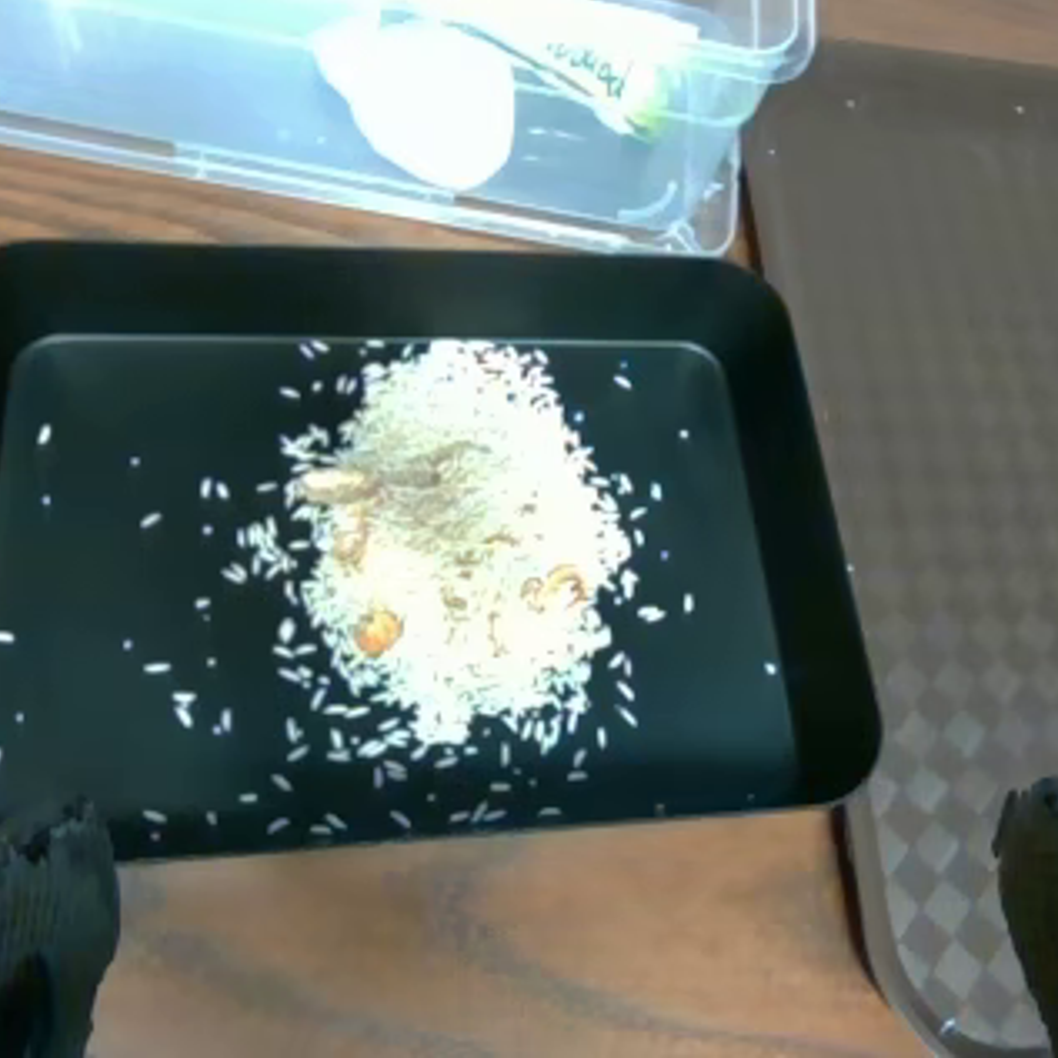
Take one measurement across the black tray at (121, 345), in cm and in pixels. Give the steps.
Actual size ≈ 18.6 cm
Edge pixels: (357, 253), (372, 840)
Size in pixels = √((372 − 357)² + (840 − 253)²) = 587 px
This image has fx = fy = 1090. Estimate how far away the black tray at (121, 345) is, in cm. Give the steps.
Depth = focal length × actual size / size in pixels = 1090 × 18.6 / 587 = 34.5 cm
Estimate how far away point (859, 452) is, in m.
0.40
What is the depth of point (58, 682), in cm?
31.6
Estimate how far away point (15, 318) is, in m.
0.35
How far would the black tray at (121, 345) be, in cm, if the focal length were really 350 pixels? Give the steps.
Depth = focal length × actual size / size in pixels = 350 × 18.6 / 587 = 11.1 cm
